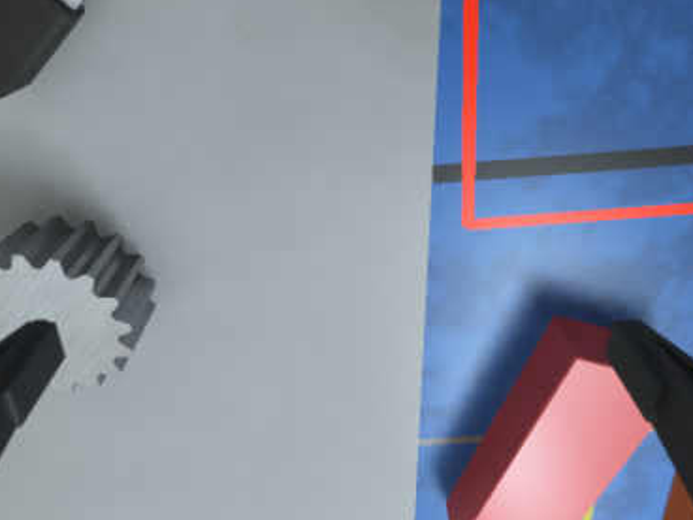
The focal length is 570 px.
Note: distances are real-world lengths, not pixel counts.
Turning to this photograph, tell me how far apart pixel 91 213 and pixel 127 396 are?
7.3 cm

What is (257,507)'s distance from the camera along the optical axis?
23.9 centimetres

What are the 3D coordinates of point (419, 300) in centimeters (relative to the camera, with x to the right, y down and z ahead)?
(2.3, 1.3, 18.3)

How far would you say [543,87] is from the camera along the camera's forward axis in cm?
14.6

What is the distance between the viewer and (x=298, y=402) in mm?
207

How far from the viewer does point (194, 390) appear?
0.205 metres

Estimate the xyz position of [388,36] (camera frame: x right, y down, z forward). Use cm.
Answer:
(1.1, -5.7, 13.9)

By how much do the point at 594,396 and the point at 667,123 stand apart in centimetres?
8.4

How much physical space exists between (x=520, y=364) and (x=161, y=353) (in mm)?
123

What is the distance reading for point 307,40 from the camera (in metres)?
0.140

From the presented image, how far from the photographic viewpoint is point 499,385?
20.3 cm

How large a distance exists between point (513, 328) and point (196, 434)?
0.399 ft

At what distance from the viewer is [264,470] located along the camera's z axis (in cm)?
22.6

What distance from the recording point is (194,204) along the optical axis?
0.542 feet
